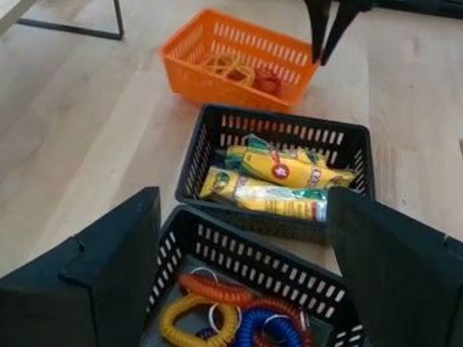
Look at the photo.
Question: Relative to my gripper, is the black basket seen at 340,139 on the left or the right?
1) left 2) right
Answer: 2

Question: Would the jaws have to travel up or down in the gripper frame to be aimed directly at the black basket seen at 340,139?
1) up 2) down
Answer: 2

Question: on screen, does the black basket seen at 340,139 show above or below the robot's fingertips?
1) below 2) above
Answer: 2

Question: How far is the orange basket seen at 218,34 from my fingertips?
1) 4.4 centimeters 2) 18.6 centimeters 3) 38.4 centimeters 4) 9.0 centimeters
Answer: 3

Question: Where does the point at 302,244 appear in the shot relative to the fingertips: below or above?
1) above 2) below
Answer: 2

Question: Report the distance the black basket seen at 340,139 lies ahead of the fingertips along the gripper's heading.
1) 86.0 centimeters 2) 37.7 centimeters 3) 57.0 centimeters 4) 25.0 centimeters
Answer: 4

